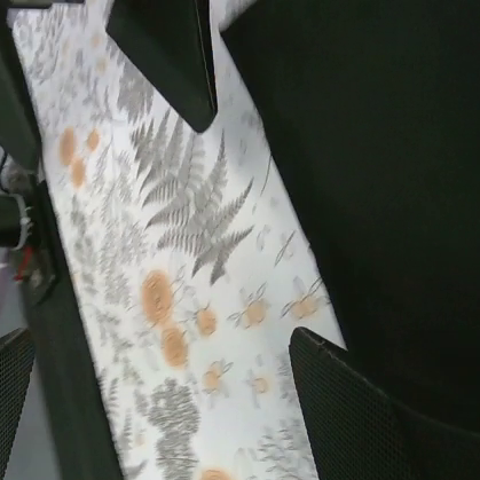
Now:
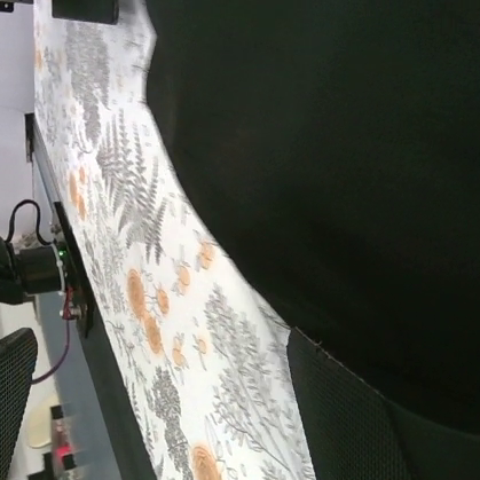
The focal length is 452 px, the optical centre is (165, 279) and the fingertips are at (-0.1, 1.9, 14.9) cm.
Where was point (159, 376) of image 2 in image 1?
[171, 388]
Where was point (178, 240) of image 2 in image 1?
[259, 275]
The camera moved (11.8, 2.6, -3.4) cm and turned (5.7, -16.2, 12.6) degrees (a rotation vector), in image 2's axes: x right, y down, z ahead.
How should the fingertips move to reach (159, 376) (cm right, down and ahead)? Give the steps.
In image 1: (171, 388)
Lens distortion: small
Without the rotation = (171, 388) rotated by (-5.7, 16.2, -12.6) degrees = (336, 425)
Shift in x = 336 - 159 = 177 px
Pixels from centre = 336 - 165 = 171 px
Depth = (focal length * move right - pixels from centre * move ahead) / shift = (452 * 11.8 - 171 * (-3.4)) / 177 = (5333.6 - (-581.4)) / 177 = 5915 / 177 = 33.4 cm
Right of the camera = (x - centre x) * depth / focal length = (159 - 165) * 33.4 / 452 = -0.4 cm
Down from the camera = (y - centre y) * depth / focal length = (376 - 279) * 33.4 / 452 = 7.2 cm
Offset = (right, down, depth) - fingertips = (-0.4, 7.2, 33.4) - (-0.1, 1.9, 14.9) = (-0.3, 5.3, 18.5) cm
Would closing now pinch that exact spot? no
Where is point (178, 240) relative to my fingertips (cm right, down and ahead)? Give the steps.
In image 1: (259, 275)
Lens distortion: small
Without the rotation = (259, 275) rotated by (-5.7, 16.2, -12.6) degrees = (406, 284)
Shift in x = 406 - 178 = 228 px
Pixels from centre = 406 - 165 = 241 px
Depth = (focal length * move right - pixels from centre * move ahead) / shift = (452 * 11.8 - 241 * (-3.4)) / 228 = (5333.6 - (-819.4)) / 228 = 6153 / 228 = 27.0 cm
Right of the camera = (x - centre x) * depth / focal length = (178 - 165) * 27.0 / 452 = 0.8 cm
Down from the camera = (y - centre y) * depth / focal length = (240 - 279) * 27.0 / 452 = -2.3 cm
Offset = (right, down, depth) - fingertips = (0.8, -2.3, 27.0) - (-0.1, 1.9, 14.9) = (0.9, -4.2, 12.1) cm
Would closing now pinch that exact spot? no
